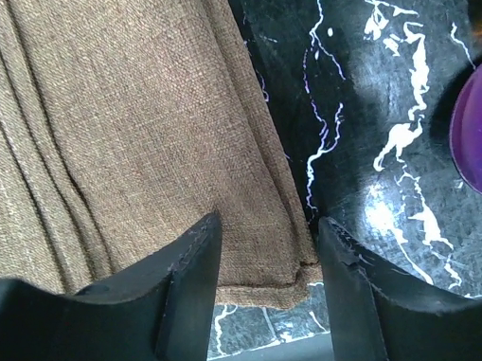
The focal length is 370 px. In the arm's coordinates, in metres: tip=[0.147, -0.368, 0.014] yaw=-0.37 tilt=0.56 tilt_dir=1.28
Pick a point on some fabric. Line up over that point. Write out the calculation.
Fabric: pixel (122, 126)
Spot straight below the gripper: (272, 227)
Offset right in the picture ≈ -0.056 m
Offset up in the picture ≈ 0.040 m
Picture right, in the arm's axes = (cos(yaw), sin(yaw)) = (cos(-0.37), sin(-0.37)) = (0.932, -0.362)
Picture up, in the arm's axes = (-sin(yaw), cos(yaw)) = (0.362, 0.932)
Move = offset right × picture right + offset up × picture up = -0.056 × (0.932, -0.362) + 0.040 × (0.362, 0.932) = (-0.038, 0.058) m
New position = tip + move = (0.147, -0.368) + (-0.038, 0.058) = (0.109, -0.310) m
Length of the move = √((-0.038)² + 0.058²) = 0.069 m
Lined up before moving (within 0.02 m)? 0.069 ≥ 0.02, so no
